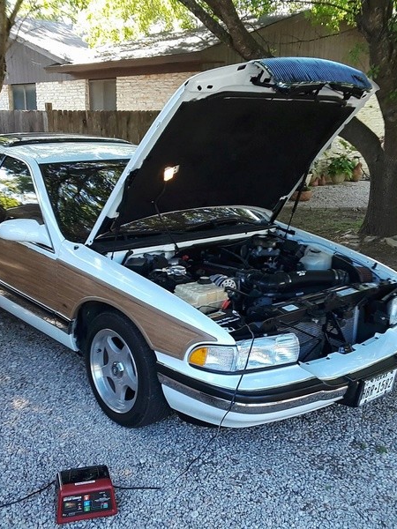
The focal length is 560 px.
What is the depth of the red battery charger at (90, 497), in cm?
277.3
